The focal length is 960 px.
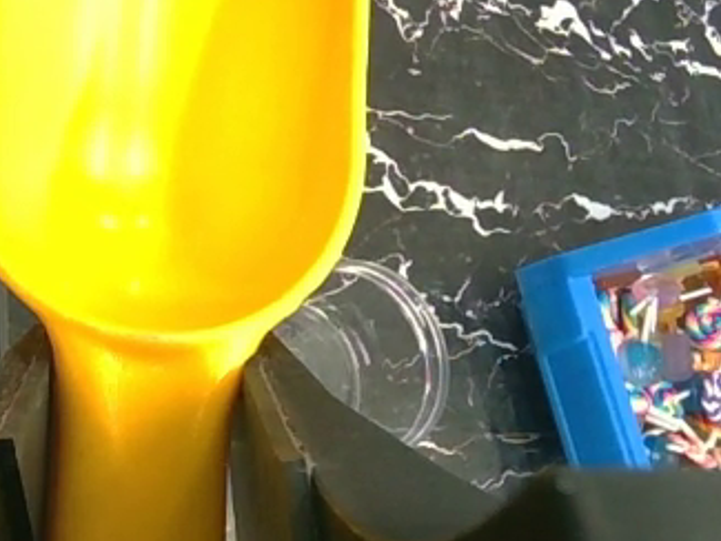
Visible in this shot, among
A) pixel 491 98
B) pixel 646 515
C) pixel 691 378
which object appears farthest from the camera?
pixel 491 98

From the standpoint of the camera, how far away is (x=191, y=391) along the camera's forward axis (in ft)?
0.385

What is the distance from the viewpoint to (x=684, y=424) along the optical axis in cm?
51.6

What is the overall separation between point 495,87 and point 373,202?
0.405ft

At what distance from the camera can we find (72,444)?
114 millimetres

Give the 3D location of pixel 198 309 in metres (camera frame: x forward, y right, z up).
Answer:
(0.125, -0.021, -0.005)

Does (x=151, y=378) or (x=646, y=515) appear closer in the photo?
(x=646, y=515)

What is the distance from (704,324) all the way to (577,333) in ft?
0.298

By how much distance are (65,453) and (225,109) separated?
0.200 ft

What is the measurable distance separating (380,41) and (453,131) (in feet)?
0.210

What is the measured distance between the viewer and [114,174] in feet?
0.482

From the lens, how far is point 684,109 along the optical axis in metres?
0.662

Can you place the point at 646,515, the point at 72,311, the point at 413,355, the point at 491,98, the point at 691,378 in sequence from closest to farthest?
1. the point at 646,515
2. the point at 72,311
3. the point at 413,355
4. the point at 691,378
5. the point at 491,98

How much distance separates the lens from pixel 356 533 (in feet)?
0.215

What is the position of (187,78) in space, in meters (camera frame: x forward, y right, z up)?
(0.153, -0.028, 0.031)

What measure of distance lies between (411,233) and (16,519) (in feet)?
1.380

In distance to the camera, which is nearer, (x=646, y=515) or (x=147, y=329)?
(x=646, y=515)

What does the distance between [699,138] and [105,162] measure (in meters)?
0.577

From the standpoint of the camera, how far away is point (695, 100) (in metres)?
0.671

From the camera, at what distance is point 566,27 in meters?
0.624

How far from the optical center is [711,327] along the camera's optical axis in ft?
1.754

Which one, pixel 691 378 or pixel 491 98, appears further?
pixel 491 98

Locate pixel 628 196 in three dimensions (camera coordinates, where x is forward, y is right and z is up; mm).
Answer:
(608, 153, 45)
